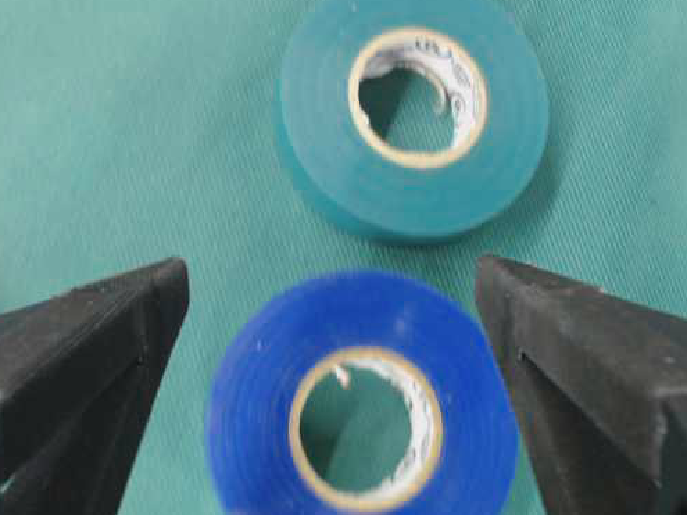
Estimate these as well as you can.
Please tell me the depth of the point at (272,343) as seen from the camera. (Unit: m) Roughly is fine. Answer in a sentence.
The z-distance from the camera to the point at (272,343) is 0.21 m.
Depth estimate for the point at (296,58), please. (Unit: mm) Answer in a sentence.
The estimated depth of the point at (296,58) from the camera is 229 mm.
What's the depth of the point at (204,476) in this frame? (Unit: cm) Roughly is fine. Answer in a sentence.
The camera sees the point at (204,476) at a depth of 22 cm.
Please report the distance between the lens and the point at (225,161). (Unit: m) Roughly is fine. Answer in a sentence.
The point at (225,161) sits 0.24 m from the camera.
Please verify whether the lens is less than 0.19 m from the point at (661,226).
no
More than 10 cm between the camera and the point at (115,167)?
yes
